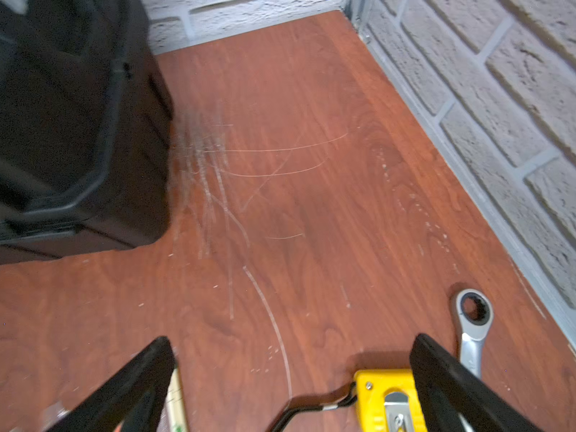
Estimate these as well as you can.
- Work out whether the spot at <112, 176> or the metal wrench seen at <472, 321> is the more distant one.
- The metal wrench seen at <472, 321> is deeper.
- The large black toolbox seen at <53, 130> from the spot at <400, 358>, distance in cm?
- Roughly 28.3 cm.
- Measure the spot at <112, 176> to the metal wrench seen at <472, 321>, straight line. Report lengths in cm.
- I'd say 30.1 cm.
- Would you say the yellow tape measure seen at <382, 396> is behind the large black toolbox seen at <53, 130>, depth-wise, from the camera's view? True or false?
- True.
